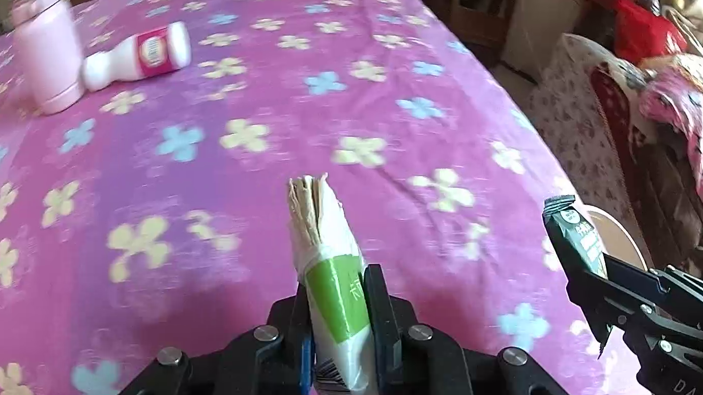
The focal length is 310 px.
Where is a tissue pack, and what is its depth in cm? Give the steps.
Location: (333, 293)
Edge pixels: (307, 299), (362, 289)
Apparent size = √((362 − 307)² + (299 − 289)²) = 56 px
Real size ≈ 1.7 cm
Depth = focal length × real size ÷ apparent size = 310 × 1.7 ÷ 56 = 9.4 cm
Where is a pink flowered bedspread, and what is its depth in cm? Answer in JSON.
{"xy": [246, 59], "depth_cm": 29.8}
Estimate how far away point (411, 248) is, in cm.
19.3
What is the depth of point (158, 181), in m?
0.19
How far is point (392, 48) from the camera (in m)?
0.36
